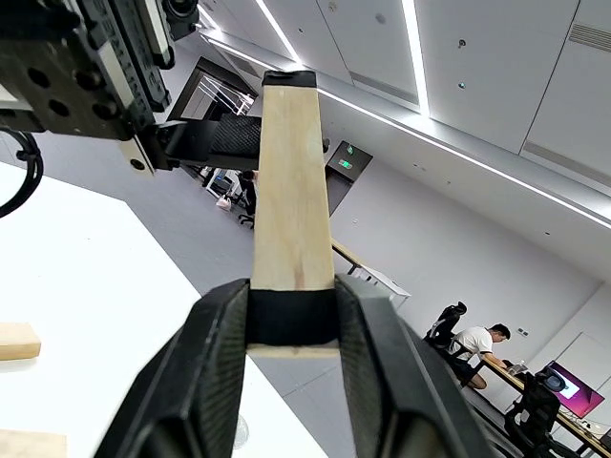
Let me know whether the bar at 292,191 is farther from the camera than 7cm. Return a boolean.
Answer:
true
The surface at 162,58 — depth?
Answer:
Approximately 12.9cm.
Find which of the surface at 73,405 and the surface at 267,427 lies farther from the camera.
Answer:
Probably the surface at 267,427.
